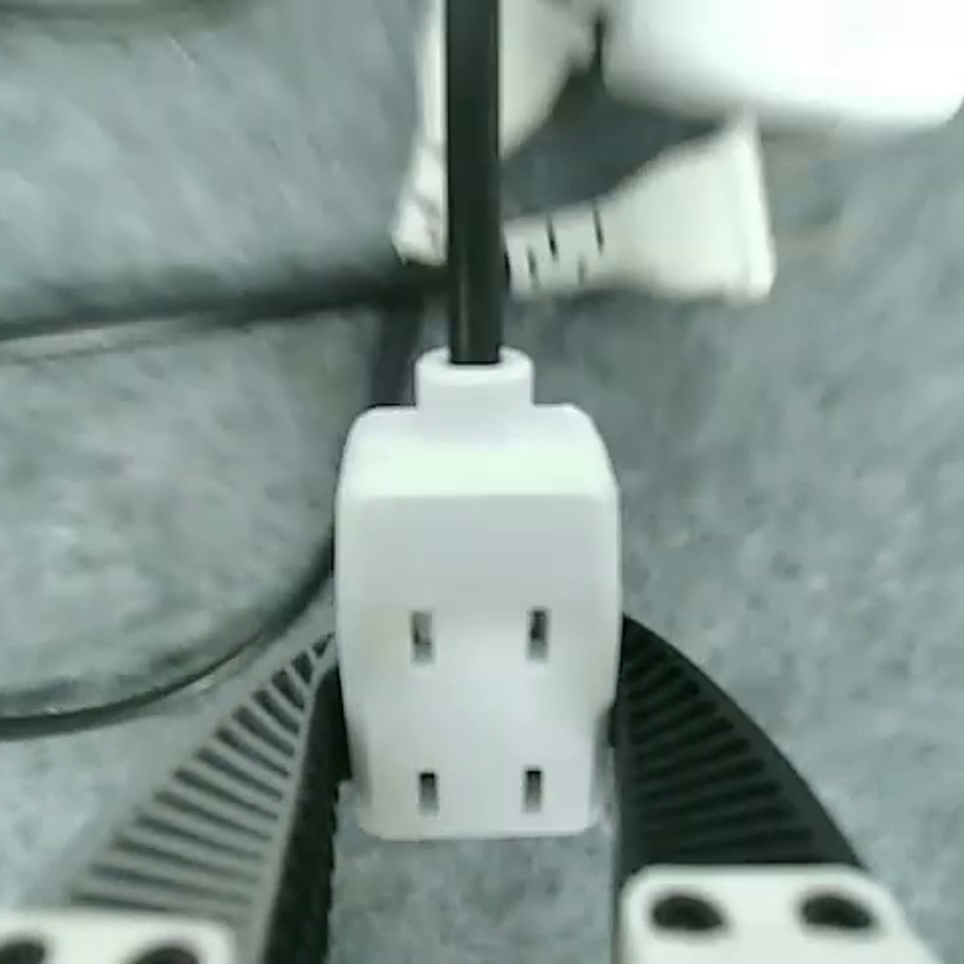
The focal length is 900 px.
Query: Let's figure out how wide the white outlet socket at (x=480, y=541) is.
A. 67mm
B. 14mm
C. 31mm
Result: C
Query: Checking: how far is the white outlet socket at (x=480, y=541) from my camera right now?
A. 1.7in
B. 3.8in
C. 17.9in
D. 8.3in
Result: B
